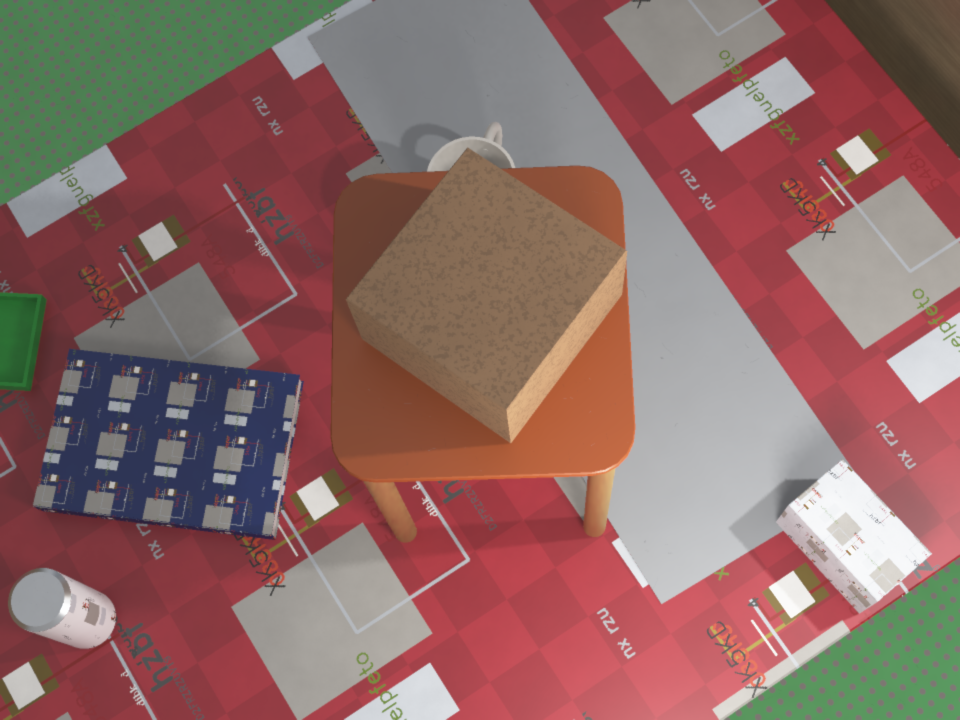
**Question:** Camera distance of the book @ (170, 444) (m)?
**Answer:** 1.32

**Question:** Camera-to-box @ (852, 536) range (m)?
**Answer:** 1.21

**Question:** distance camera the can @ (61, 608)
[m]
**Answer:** 1.17

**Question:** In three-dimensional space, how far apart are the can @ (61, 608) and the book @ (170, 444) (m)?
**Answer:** 0.21

